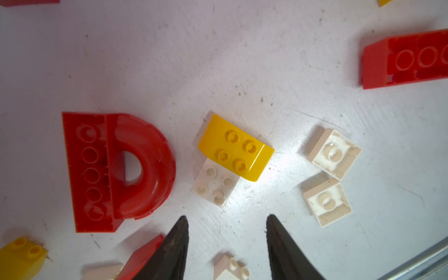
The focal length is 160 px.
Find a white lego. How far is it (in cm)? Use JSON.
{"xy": [335, 153], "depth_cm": 13.2}
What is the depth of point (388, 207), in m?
0.153
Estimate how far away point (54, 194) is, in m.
0.153
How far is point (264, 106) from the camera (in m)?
0.137
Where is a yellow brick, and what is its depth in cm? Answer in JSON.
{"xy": [227, 145], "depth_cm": 12.8}
